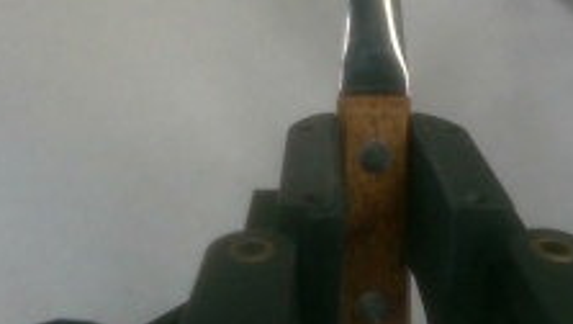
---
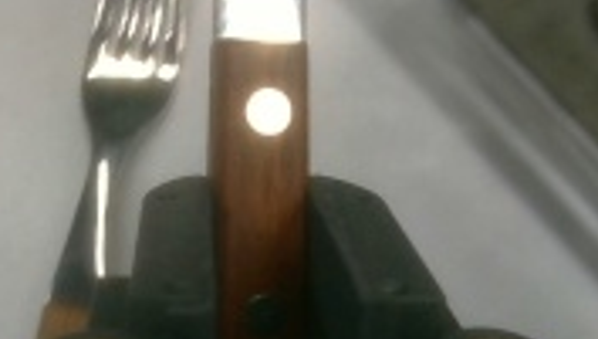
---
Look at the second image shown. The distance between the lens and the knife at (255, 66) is 8.3 cm.
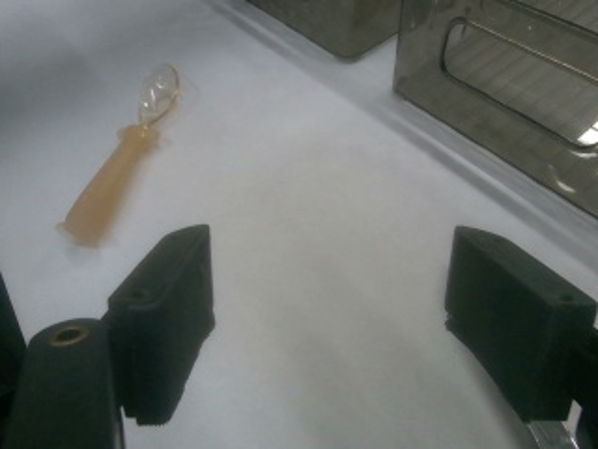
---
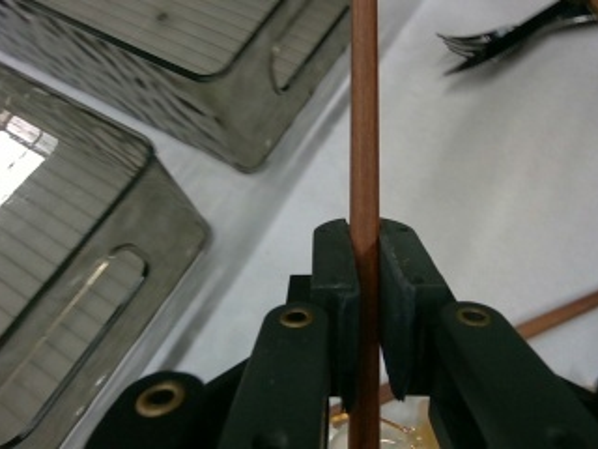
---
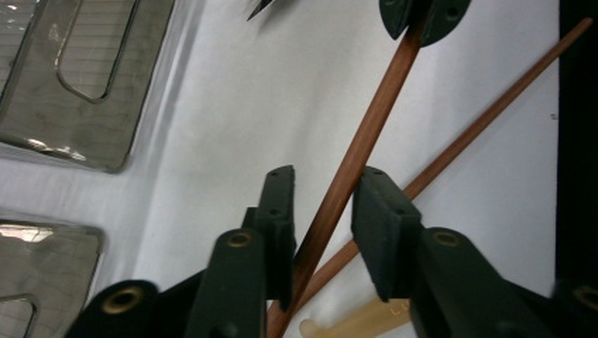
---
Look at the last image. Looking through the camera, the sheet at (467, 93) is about 16.4 cm away.
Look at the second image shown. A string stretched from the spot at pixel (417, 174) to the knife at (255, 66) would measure 11.2 cm.
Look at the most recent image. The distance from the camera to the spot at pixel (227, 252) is 6.4 cm.
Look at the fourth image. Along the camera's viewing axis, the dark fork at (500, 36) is 24.4 cm out.
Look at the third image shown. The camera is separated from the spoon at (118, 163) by 22.5 cm.
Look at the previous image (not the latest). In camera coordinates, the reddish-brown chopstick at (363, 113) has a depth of 10.7 cm.
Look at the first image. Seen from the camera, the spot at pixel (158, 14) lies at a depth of 17.9 cm.
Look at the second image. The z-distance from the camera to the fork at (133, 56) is 18.9 cm.
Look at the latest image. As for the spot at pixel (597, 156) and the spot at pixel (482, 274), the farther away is the spot at pixel (597, 156).
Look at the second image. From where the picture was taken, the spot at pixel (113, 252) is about 17.3 cm away.
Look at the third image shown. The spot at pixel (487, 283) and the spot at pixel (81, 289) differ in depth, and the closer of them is the spot at pixel (487, 283).
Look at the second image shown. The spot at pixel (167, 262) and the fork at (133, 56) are 12.5 cm apart.
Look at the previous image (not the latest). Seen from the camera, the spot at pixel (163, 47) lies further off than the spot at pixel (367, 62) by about 16.7 cm.
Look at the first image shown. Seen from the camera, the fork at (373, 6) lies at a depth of 8.6 cm.
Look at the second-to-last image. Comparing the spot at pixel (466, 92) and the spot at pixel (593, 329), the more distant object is the spot at pixel (466, 92).
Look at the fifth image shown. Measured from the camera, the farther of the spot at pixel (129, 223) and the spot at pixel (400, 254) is the spot at pixel (129, 223).
